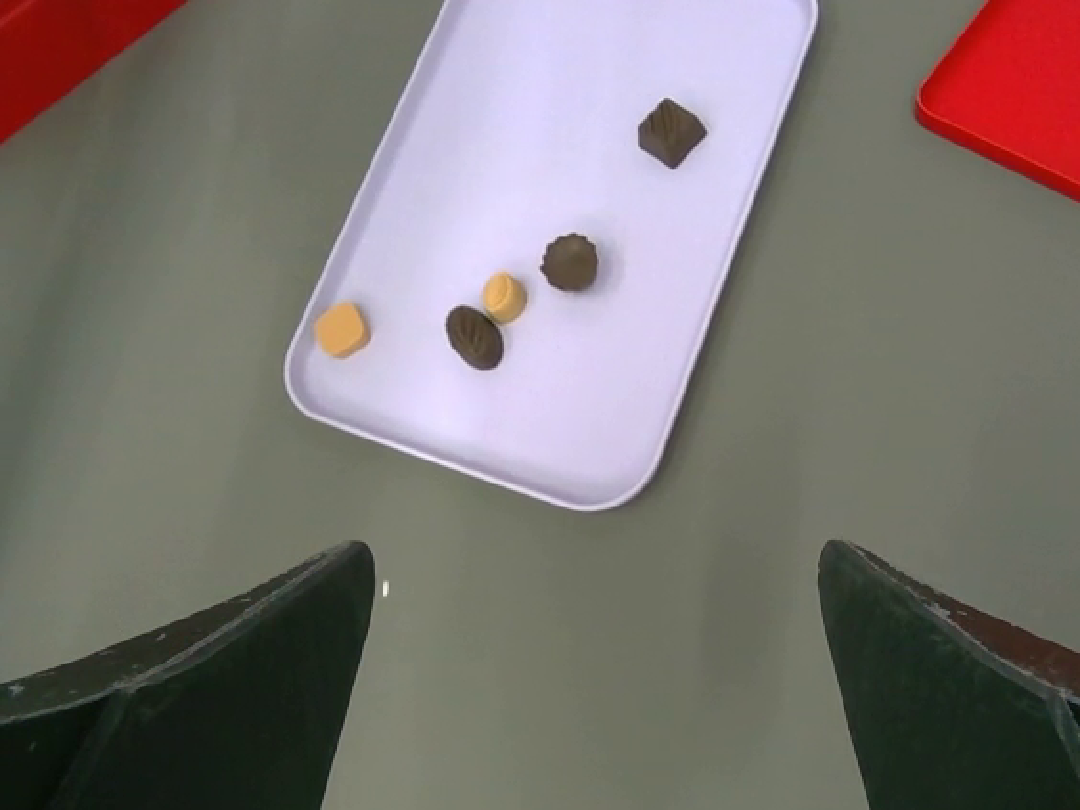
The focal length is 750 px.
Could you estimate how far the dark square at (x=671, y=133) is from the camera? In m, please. 0.381 m.
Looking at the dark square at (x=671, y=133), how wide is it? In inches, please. 1.1 in.
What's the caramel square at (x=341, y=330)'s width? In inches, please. 1.2 in.
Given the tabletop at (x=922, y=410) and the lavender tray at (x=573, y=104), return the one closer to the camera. The tabletop.
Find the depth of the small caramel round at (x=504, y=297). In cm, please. 38.4 cm.
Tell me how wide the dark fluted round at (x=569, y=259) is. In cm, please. 2.8 cm.
